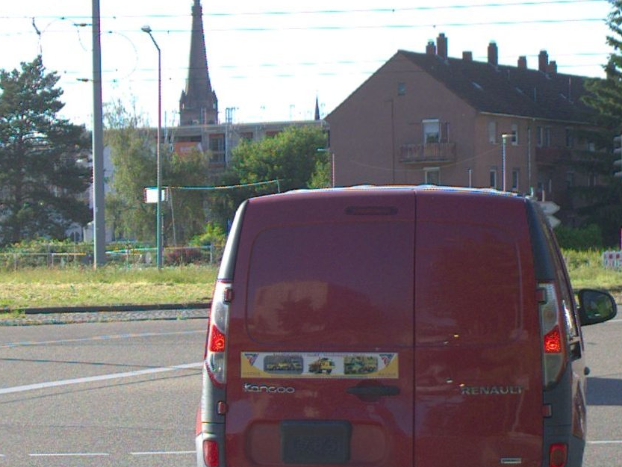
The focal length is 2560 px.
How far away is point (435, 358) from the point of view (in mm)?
10846

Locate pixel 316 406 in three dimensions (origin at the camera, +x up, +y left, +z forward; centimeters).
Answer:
(-73, -2, 1092)

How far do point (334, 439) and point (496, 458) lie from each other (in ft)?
2.28

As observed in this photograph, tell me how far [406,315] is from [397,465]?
2.07 feet

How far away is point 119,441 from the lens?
18.7m

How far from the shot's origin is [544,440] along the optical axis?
10.8 m

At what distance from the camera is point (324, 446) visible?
428 inches

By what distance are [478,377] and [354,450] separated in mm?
611

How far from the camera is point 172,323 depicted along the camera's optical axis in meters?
37.7

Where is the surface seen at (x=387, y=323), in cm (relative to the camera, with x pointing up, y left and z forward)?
(-38, -32, 1087)

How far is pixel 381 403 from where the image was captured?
1082 centimetres

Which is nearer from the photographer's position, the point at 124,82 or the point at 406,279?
the point at 406,279

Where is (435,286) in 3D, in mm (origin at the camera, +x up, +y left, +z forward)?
(-224, -529, 10851)

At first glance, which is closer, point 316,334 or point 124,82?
point 316,334

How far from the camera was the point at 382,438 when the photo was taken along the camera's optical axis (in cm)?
1086

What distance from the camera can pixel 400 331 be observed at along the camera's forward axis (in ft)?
35.6

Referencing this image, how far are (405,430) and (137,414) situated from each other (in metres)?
10.6

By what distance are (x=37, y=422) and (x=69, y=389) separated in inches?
161

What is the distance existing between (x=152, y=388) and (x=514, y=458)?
45.0 ft

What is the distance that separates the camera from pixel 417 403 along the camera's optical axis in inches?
425
